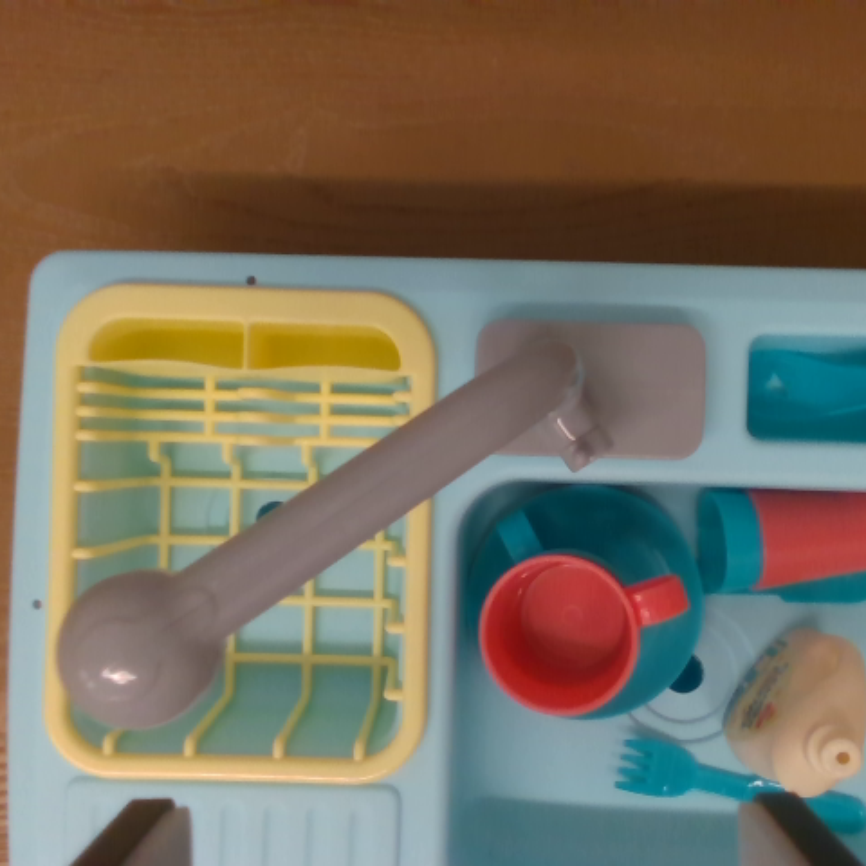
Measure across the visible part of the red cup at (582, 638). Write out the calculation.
Actual size ≈ 5.9 cm
Edges: (480, 618), (639, 650)
Size in pixels = √((639 - 480)² + (650 - 618)²) = 162 px
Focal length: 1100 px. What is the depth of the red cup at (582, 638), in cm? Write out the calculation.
Distance = focal length × actual size / size in pixels = 1100 × 5.9 / 162 = 40.1 cm
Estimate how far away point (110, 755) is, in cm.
39.9
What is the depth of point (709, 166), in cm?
50.6
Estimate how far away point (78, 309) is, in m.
0.412
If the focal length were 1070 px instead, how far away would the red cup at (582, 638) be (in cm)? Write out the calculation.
Distance = focal length × actual size / size in pixels = 1070 × 5.9 / 162 = 39.0 cm
